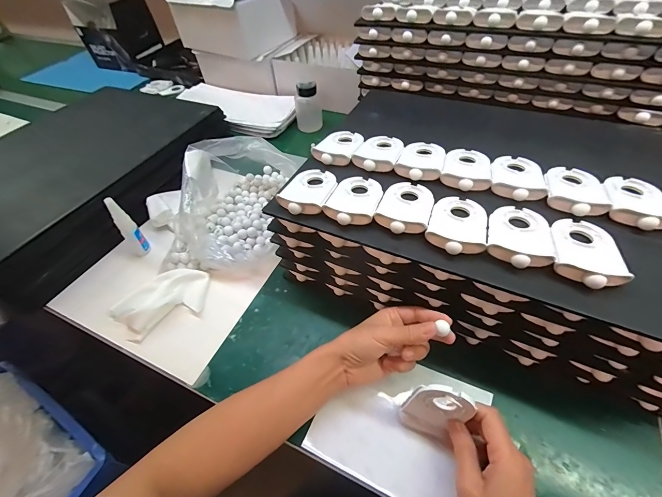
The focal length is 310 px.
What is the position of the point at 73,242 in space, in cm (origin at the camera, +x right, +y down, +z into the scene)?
(-38.6, -0.9, 47.0)

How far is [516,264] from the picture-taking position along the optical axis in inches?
11.76

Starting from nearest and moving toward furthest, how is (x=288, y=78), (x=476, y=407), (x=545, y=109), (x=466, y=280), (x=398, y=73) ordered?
1. (x=476, y=407)
2. (x=466, y=280)
3. (x=545, y=109)
4. (x=398, y=73)
5. (x=288, y=78)

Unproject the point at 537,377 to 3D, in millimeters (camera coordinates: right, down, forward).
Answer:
(240, 150, 363)

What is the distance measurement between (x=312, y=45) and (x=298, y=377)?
33.54 inches

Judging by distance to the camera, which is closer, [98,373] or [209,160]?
[209,160]

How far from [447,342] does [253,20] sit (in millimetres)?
821

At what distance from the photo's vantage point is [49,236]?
1.458 ft

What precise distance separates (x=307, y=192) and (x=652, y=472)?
18.00 inches

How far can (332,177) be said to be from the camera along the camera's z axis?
40.8cm

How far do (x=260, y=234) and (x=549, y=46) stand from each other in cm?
51.3

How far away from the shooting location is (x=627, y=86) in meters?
0.447

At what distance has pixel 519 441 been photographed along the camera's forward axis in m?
0.334

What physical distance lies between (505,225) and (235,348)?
35.5 centimetres

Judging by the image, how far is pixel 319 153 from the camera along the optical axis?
0.438m

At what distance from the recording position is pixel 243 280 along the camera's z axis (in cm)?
47.7

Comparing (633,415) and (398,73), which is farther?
(398,73)

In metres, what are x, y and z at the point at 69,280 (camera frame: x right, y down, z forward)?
(-0.399, 0.048, 0.477)

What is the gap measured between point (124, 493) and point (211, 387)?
12.1 centimetres

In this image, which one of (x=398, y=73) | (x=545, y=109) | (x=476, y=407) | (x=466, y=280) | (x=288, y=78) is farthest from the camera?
(x=288, y=78)

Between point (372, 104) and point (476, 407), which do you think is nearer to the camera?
point (476, 407)

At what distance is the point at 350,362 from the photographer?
1.088 feet

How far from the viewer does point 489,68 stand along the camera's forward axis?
1.637ft
